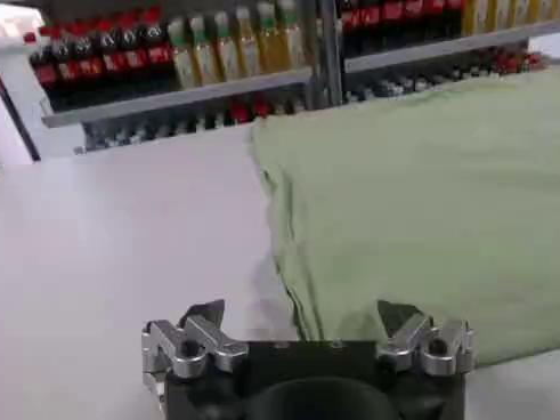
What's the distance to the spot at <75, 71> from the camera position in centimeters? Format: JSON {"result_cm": 116.6}
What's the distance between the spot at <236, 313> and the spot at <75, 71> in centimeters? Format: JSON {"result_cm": 120.3}
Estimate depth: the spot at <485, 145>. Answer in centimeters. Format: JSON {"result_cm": 41.7}
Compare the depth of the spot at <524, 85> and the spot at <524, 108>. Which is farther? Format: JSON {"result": "spot at <524, 85>"}
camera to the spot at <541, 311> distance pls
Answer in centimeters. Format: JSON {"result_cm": 22.0}
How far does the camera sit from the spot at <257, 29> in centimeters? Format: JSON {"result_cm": 121.9}
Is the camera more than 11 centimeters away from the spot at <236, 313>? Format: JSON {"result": true}
